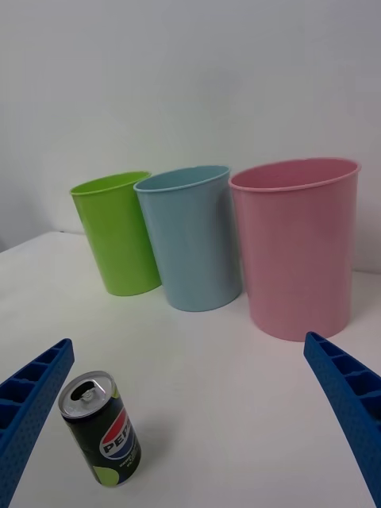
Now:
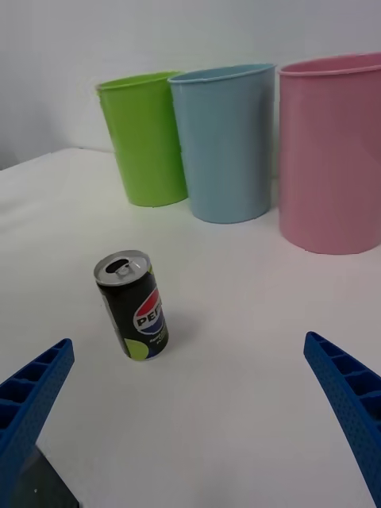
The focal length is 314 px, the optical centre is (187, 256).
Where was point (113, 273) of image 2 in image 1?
[78, 400]
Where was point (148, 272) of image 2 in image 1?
[113, 397]
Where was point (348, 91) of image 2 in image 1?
[289, 204]
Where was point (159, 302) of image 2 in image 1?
[127, 422]
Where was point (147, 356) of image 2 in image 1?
[118, 482]
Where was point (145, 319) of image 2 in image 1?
[112, 445]
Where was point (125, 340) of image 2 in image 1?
[94, 468]
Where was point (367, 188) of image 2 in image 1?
[323, 282]
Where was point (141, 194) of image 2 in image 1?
[117, 284]
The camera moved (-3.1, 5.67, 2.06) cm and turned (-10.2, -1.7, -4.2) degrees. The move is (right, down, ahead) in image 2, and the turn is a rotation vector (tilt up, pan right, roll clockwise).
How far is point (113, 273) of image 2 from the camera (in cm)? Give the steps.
Same point in image 1: (78, 400)
Lens distortion: small
Without the rotation = (78, 400) rotated by (10.2, 1.7, 4.2) degrees = (87, 329)
Disparity in y = 329 - 273 = 56 px
Pixels from centre = 329 - 256 = 73 px
Depth = (focal length * move down - pixels from centre * move ahead) / disparity = (314 * 5.67 - 73 * 2.06) / 56 = (1780.38 - 150.38) / 56 = 1630 / 56 = 29.1 cm
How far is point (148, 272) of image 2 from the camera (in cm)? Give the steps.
Same point in image 1: (113, 397)
Lens distortion: small
Without the rotation = (113, 397) rotated by (10.2, 1.7, 4.2) degrees = (119, 329)
Disparity in y = 329 - 272 = 57 px
Pixels from centre = 329 - 256 = 73 px
Depth = (focal length * move down - pixels from centre * move ahead) / disparity = (314 * 5.67 - 73 * 2.06) / 57 = (1780.38 - 150.38) / 57 = 1630 / 57 = 28.6 cm
